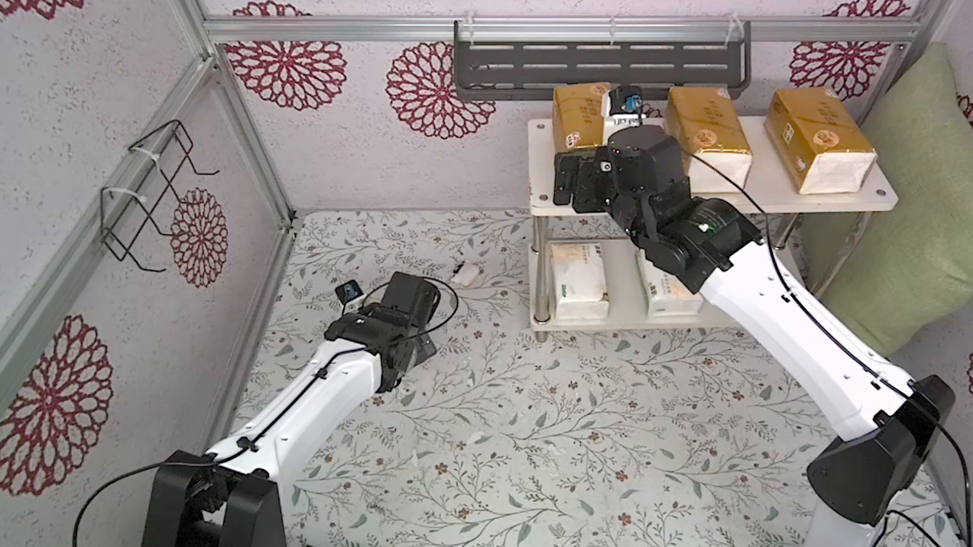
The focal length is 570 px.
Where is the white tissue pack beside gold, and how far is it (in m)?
(578, 277), 0.974 m
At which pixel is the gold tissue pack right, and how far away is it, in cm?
(823, 149), 72.1 cm
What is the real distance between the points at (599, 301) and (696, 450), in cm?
28.1
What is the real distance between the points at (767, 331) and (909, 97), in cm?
61.6
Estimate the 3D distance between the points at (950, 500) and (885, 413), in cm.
64.7
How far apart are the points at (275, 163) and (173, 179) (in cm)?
35.3
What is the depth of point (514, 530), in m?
0.829
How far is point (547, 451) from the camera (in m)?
0.903
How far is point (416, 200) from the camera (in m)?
1.259
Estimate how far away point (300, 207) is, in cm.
127.7
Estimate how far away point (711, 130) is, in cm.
74.2
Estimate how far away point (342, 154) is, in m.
1.165
